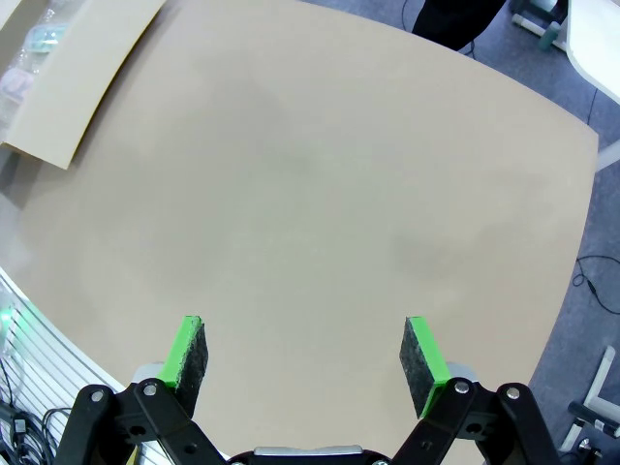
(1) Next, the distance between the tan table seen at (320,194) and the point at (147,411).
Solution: approximately 335 mm
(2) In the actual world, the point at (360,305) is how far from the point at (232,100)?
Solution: approximately 303 mm
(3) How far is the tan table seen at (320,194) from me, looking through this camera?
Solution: approximately 396 mm
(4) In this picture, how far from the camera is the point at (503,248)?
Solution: approximately 364 mm
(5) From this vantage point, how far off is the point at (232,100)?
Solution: approximately 427 mm
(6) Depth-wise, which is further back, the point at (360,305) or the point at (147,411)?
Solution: the point at (360,305)
